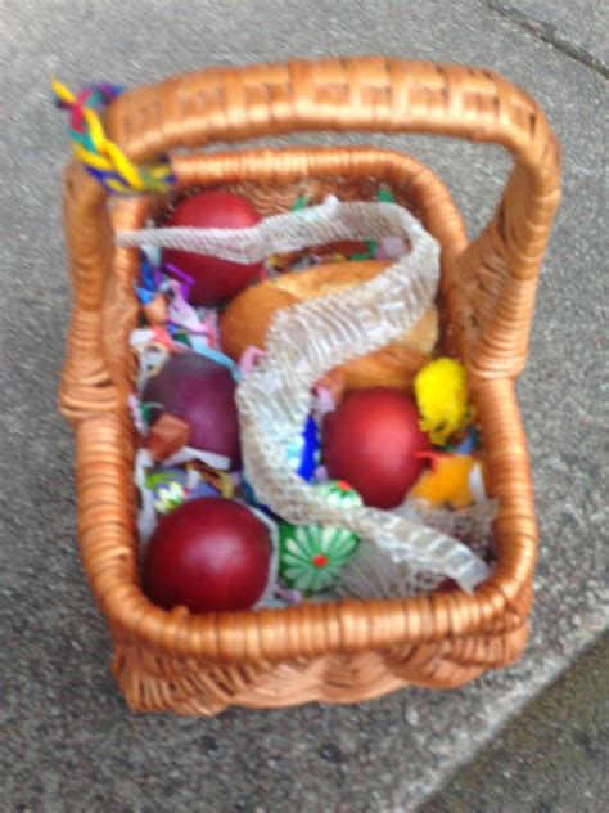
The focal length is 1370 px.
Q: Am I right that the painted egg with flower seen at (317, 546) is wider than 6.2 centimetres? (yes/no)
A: No.
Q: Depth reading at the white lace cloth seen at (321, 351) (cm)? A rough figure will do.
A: Approximately 57 centimetres.
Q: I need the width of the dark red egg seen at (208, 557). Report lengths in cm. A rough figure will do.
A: Approximately 4 centimetres.
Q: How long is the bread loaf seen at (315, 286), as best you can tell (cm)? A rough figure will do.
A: Approximately 9 centimetres.
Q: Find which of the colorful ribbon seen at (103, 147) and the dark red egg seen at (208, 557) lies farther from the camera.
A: The dark red egg.
